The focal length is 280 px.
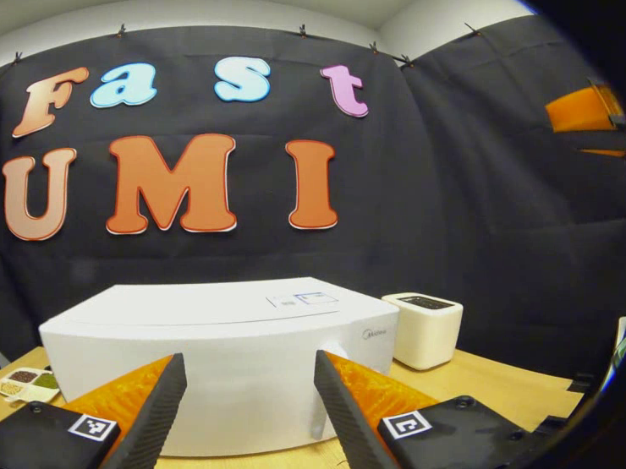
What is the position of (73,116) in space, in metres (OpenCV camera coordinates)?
(-0.712, -0.449, 0.519)

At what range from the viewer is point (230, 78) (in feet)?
2.355

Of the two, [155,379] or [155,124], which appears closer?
[155,379]

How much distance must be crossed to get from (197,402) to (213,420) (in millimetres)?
38

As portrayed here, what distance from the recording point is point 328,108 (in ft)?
2.853

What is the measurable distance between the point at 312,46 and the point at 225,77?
449mm

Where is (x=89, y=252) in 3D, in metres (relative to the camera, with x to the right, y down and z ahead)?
(-0.602, 0.054, 0.552)

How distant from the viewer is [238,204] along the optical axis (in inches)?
28.84

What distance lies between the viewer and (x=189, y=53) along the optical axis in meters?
0.687

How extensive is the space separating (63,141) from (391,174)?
3.609ft

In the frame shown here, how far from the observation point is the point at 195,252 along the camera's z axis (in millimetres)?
681

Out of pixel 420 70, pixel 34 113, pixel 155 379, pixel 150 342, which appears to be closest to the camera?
pixel 155 379

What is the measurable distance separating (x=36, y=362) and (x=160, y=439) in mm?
725

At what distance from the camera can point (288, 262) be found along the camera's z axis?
783mm

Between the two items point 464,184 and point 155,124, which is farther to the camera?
point 464,184

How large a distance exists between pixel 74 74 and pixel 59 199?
22.01 inches

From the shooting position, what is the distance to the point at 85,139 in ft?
1.781

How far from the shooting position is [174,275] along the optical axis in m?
0.654

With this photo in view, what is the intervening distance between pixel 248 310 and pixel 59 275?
65.7 cm

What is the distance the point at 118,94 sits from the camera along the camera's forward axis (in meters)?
0.589

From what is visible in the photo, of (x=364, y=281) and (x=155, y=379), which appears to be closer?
(x=155, y=379)

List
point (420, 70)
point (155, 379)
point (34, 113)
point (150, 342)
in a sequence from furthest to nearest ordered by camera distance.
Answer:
point (420, 70)
point (34, 113)
point (150, 342)
point (155, 379)

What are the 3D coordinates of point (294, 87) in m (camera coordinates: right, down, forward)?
(-0.030, -0.583, 0.823)
